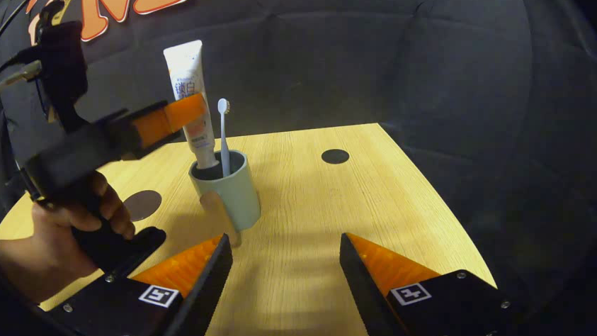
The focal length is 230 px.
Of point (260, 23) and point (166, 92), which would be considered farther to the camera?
point (166, 92)

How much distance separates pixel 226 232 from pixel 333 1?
46.7 centimetres

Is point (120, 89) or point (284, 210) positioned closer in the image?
point (284, 210)

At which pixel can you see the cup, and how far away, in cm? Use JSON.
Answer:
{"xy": [227, 192], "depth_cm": 25.0}

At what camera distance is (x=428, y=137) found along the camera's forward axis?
1.629 feet

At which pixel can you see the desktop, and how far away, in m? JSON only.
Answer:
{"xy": [393, 193], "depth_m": 0.329}

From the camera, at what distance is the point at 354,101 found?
49.4 centimetres

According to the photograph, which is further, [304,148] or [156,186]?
[304,148]

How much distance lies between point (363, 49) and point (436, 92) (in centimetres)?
20.2

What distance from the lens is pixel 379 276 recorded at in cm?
10.0

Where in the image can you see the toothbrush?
[224, 134]

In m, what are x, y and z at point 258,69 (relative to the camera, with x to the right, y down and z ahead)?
(-0.080, -0.228, 0.422)

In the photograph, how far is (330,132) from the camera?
52.8cm

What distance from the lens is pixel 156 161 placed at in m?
0.47

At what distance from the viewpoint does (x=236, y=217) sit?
0.28m

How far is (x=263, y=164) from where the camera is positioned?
43.6 cm

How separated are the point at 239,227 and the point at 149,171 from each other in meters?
0.30

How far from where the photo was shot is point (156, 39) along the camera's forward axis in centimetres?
33.5

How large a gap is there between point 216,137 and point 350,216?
1.345 feet

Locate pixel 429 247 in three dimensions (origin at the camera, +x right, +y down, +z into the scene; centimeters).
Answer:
(16.3, 11.7, 23.3)
